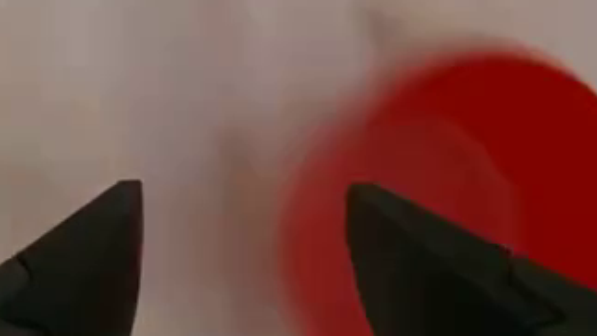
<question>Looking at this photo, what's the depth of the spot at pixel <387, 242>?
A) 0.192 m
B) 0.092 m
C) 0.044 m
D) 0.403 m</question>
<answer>B</answer>
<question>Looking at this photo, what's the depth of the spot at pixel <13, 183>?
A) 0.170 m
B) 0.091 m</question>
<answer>A</answer>
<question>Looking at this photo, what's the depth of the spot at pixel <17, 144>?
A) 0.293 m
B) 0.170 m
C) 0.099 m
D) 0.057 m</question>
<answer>B</answer>
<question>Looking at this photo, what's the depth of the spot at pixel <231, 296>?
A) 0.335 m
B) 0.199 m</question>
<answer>B</answer>
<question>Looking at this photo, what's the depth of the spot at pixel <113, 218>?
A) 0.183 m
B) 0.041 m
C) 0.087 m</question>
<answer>C</answer>
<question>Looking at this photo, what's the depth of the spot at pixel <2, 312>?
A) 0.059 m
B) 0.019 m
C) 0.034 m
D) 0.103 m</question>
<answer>A</answer>
